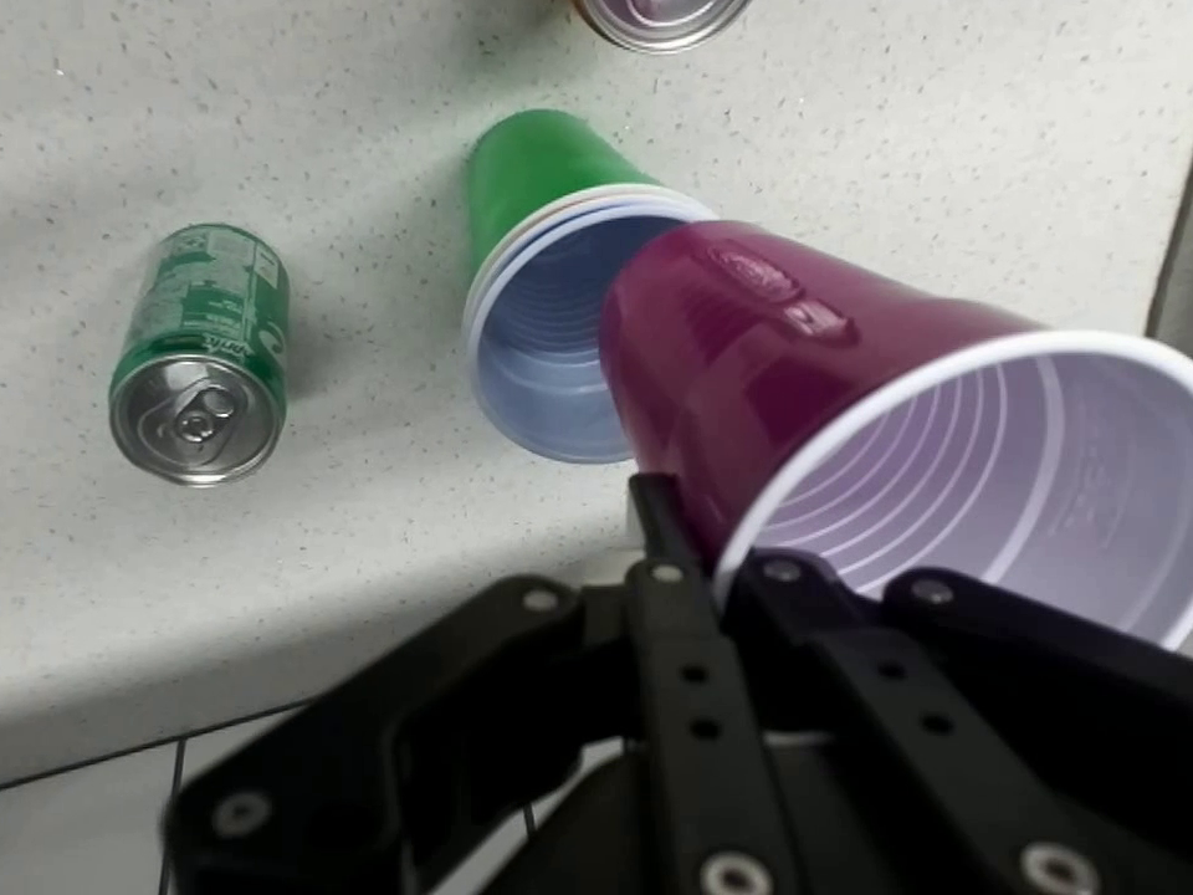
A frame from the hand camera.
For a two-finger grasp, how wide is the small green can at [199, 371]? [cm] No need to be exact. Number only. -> 5
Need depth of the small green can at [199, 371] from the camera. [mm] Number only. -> 295
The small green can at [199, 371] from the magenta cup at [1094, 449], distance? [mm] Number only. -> 245
